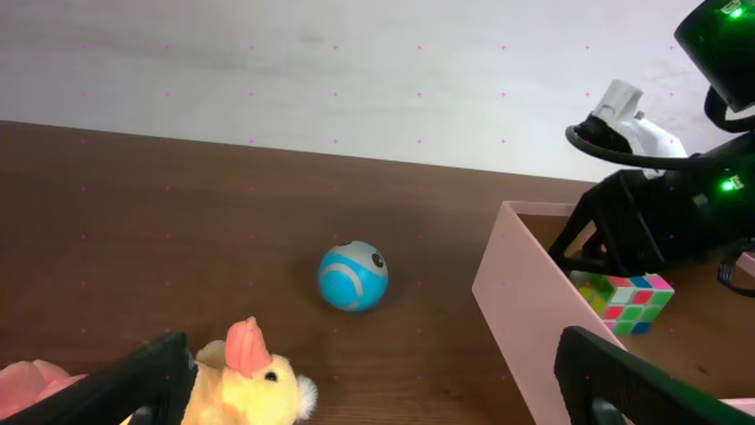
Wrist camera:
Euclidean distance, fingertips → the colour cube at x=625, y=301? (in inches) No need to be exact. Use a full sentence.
From the fingertips, the distance to the colour cube at x=625, y=301 comes to 12 inches.
